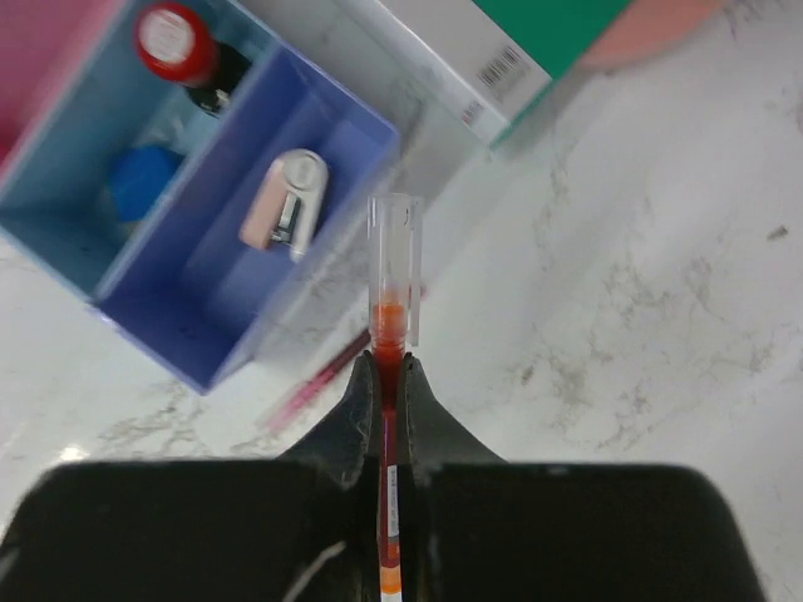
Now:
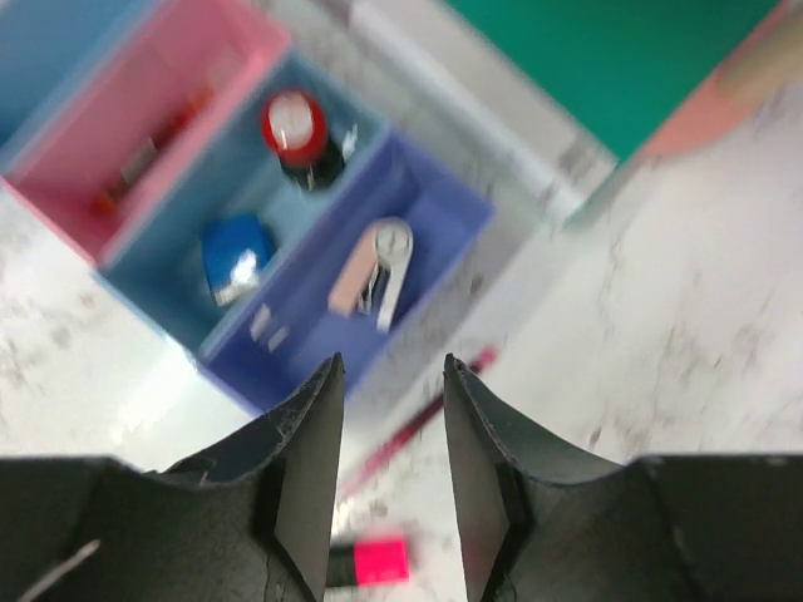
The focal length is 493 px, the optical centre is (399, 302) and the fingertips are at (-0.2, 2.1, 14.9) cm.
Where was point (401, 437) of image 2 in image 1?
[327, 374]
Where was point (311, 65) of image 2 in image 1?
out of view
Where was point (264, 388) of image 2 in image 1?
[176, 329]
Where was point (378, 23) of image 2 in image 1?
out of view
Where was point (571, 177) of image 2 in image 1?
[495, 92]
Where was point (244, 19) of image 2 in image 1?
out of view
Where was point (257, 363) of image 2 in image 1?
[170, 303]
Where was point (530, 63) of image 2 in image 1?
out of view
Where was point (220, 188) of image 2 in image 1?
[123, 118]
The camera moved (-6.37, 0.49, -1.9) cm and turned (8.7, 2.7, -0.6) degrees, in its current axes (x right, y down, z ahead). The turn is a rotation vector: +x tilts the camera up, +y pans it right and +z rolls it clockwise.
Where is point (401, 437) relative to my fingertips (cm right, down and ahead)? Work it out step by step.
Same point in image 1: (327, 374)
Lens distortion: small
Without the rotation = (327, 374) rotated by (-8.7, -2.7, 0.6) degrees = (299, 453)
Shift in x = 299 − 401 = -102 px
Pixels from centre = 299 − 399 = -100 px
Depth = (focal length × move right − pixels from centre × move ahead) ÷ shift = (493 × (-6.37) − (-100) × (-1.9)) ÷ (-102) = (-3140.41 − 190) ÷ (-102) = -3330.41 ÷ (-102) = 32.7 cm
Right of the camera = (x − centre x) × depth ÷ focal length = (401 − 399) × 32.7 ÷ 493 = 0.1 cm
Down from the camera = (y − centre y) × depth ÷ focal length = (437 − 302) × 32.7 ÷ 493 = 9.0 cm
From the fingertips = (right, down, depth) − fingertips = (0.1, 9.0, 32.7) − (-0.2, 2.1, 14.9) = (0.3, 6.9, 17.8) cm
Between the fingers? no
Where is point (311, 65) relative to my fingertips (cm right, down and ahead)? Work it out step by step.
Same point in image 1: out of view, so can't triangulate
Depth ≈ 27.0 cm
Right of the camera = (x − centre x) × depth ÷ focal length = (311 − 399) × 27.0 ÷ 493 = -4.8 cm
Down from the camera = (y − centre y) × depth ÷ focal length = (65 − 302) × 27.0 ÷ 493 = -13.0 cm
From the fingertips = (right, down, depth) − fingertips = (-4.8, -13.0, 27.0) − (-0.2, 2.1, 14.9) = (-4.6, -15.1, 12.1) cm
Between the fingers? no
